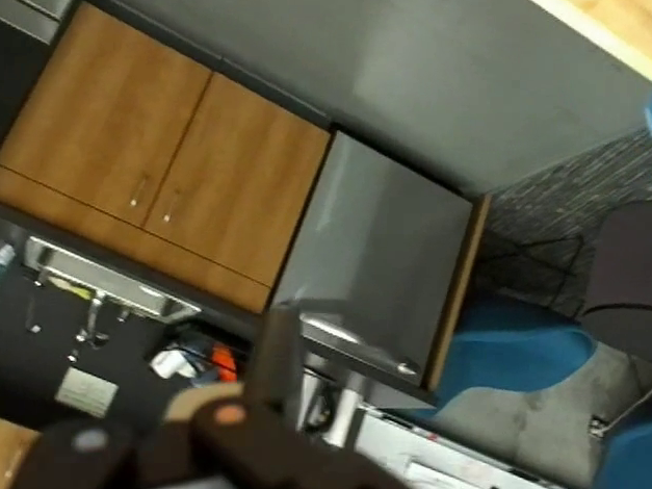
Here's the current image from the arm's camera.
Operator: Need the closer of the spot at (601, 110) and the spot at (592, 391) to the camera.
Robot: the spot at (601, 110)
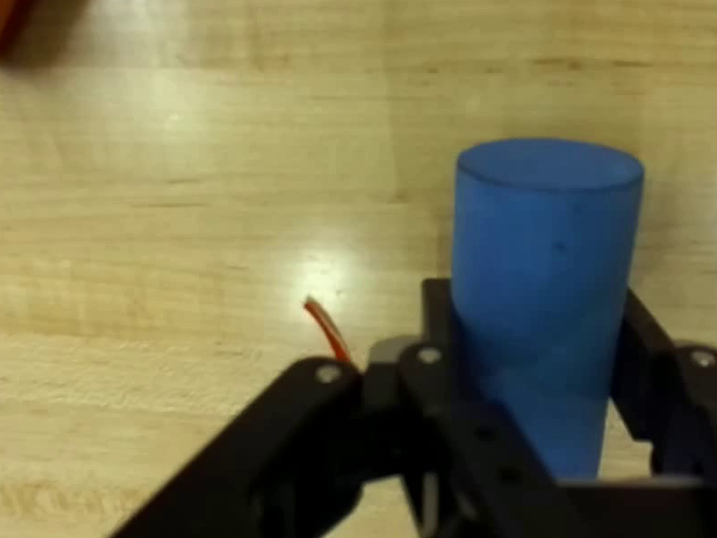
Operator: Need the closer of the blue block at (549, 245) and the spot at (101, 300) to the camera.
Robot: the blue block at (549, 245)
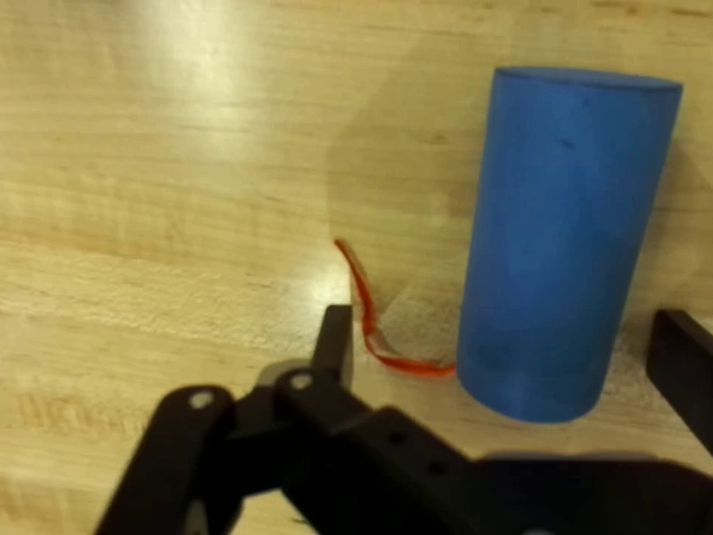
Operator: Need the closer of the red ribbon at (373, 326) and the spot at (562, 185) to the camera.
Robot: the spot at (562, 185)
